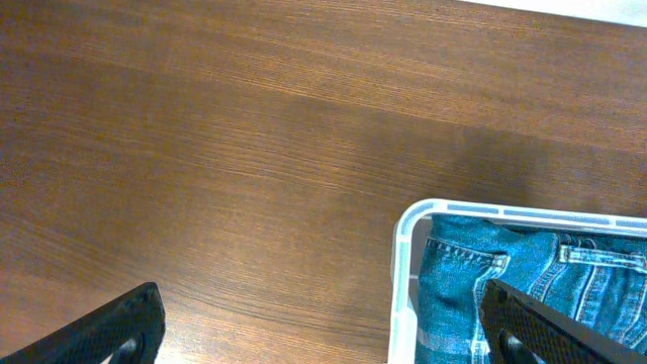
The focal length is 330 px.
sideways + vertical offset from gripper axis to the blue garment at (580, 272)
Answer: right: 8.2 inches, down: 4.2 inches
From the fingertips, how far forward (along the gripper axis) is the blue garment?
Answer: approximately 5.2 inches
